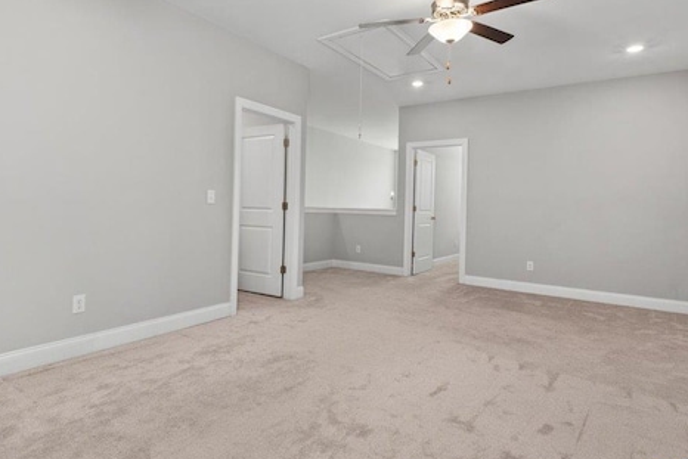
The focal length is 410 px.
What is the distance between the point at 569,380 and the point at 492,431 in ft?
3.24

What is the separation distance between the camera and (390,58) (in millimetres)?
4440

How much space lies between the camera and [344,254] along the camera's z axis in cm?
736

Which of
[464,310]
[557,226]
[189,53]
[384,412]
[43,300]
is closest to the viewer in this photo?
[384,412]

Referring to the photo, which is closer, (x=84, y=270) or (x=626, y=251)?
(x=84, y=270)

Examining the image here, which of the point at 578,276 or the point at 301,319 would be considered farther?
the point at 578,276

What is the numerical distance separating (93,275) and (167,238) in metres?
0.63

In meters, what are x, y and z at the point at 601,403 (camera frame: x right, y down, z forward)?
(1.45, 0.97, 2.43)

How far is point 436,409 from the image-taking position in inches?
90.3

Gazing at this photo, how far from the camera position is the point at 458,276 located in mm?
6422

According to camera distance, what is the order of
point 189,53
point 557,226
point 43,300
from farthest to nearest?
point 557,226
point 189,53
point 43,300

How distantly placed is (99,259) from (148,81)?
1.41 metres

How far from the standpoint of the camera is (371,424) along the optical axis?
211cm

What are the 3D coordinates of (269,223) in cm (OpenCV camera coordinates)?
(-88, -8, 479)

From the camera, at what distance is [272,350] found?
3.12 meters

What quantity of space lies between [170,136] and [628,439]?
11.6ft

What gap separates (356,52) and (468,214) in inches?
116

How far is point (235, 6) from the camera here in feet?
10.8

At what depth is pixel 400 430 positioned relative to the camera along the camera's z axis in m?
2.07

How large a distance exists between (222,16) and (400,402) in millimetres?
3338

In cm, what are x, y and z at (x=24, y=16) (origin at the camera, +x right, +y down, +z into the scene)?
(-201, -134, 245)

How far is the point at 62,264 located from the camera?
2743mm
